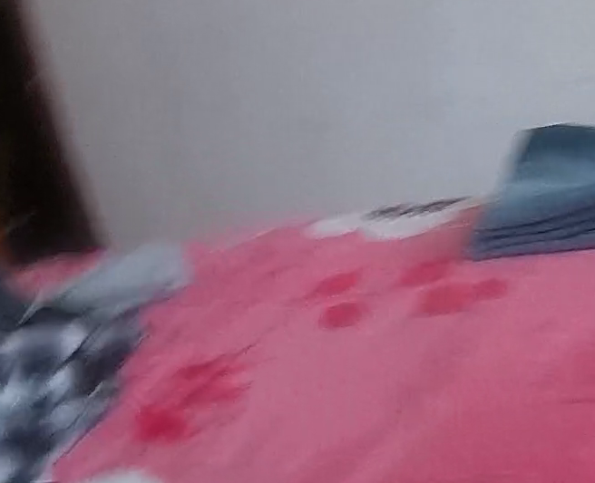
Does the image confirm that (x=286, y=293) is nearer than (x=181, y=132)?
Yes

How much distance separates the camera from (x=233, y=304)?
650 millimetres

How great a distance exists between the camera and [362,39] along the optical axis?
59.39 inches

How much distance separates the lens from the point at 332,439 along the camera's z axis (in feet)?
1.224

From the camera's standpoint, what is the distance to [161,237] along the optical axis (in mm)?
2018

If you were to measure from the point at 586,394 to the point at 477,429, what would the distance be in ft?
0.203

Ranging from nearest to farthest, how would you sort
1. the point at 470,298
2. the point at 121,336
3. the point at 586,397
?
the point at 586,397, the point at 470,298, the point at 121,336

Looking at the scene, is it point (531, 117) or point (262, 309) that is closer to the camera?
point (262, 309)

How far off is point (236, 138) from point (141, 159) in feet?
1.157

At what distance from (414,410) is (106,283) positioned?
0.427m

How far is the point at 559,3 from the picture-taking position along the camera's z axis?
126.8cm

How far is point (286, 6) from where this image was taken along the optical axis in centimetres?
156.8

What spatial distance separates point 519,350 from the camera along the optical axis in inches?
15.54

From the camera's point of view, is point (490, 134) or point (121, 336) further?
point (490, 134)

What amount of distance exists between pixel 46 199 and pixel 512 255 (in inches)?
82.99

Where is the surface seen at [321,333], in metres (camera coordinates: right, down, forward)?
(0.018, 0.071, 0.522)

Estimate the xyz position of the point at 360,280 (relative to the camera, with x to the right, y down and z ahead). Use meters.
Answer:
(0.057, 0.035, 0.607)

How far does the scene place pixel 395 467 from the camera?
0.328 m

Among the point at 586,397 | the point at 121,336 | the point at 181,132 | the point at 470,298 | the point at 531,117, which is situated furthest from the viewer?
the point at 181,132

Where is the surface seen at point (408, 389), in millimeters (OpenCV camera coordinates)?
(67, 89, 399)

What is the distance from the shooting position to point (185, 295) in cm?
71.2

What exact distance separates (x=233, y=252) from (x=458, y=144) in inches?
33.02

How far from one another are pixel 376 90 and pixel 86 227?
113.3 cm
